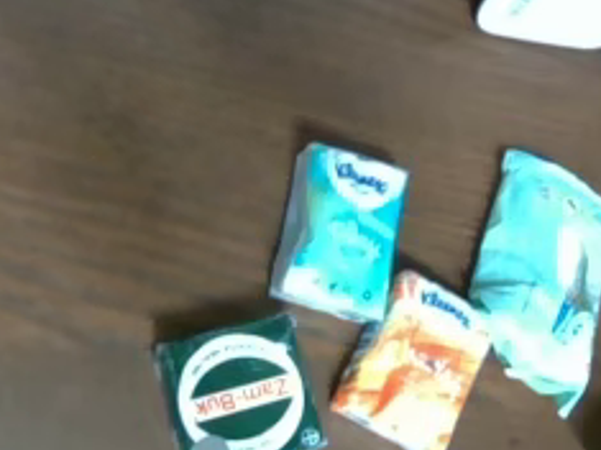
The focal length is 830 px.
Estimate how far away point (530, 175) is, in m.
0.42
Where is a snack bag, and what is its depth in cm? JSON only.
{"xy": [418, 361], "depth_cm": 37.6}
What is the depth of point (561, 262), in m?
0.40
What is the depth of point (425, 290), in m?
0.39
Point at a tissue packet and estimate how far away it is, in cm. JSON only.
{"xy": [553, 236], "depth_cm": 40.0}
